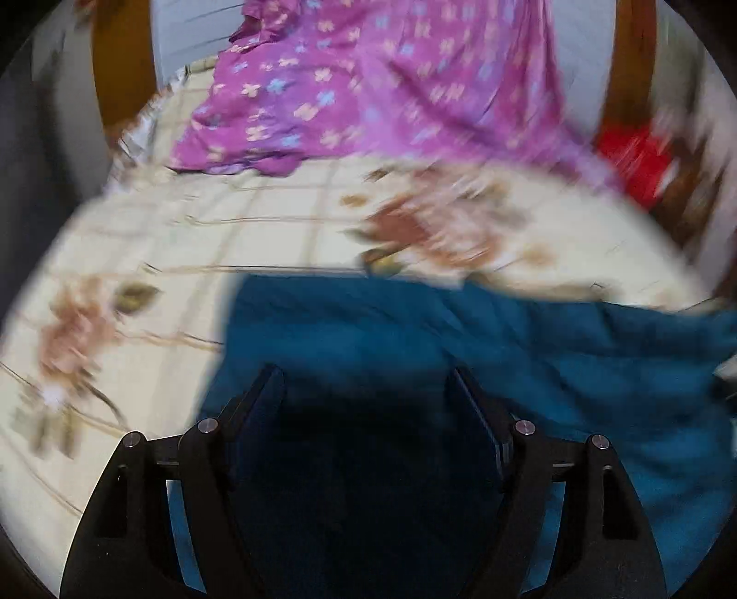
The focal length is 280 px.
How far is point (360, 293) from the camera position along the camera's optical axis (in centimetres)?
23.1

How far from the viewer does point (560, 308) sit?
22.9 centimetres

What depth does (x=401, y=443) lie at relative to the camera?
15.4 cm

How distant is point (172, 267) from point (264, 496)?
0.910 feet

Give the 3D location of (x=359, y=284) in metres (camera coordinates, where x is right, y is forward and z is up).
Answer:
(-0.005, 0.237, 0.014)

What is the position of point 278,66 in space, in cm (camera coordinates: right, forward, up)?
(-18.4, 42.8, 50.0)

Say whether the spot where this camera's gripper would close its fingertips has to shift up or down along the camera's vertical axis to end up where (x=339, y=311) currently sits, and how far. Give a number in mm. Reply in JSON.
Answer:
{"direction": "up", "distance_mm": 28}

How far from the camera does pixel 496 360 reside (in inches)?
7.64

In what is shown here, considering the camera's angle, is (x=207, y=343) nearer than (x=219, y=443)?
No

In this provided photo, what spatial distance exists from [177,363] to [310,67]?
613mm

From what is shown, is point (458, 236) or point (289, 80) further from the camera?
point (289, 80)

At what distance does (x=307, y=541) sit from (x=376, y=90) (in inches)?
30.60

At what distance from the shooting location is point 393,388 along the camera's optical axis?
179 mm

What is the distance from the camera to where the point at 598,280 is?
11.17 inches

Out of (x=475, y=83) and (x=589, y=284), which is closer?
(x=589, y=284)

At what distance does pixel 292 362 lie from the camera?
0.617 feet

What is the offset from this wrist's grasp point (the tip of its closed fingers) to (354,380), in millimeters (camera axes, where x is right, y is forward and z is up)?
(-7, 52, -17)

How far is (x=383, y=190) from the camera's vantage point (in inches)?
15.81

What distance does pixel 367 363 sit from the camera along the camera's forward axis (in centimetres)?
19.1

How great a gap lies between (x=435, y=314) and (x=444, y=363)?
44 millimetres

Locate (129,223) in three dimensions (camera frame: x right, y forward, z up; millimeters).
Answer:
(-412, 354, 137)

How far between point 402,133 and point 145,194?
2.030 feet

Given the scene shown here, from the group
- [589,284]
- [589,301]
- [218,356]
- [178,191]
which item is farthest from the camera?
[178,191]

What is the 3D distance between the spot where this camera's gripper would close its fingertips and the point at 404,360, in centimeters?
6.8

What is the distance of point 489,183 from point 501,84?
50.2cm

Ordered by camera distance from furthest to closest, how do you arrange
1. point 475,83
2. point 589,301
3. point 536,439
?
point 475,83, point 589,301, point 536,439

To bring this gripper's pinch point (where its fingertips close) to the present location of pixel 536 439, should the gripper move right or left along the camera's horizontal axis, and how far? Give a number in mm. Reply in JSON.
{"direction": "right", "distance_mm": 50}
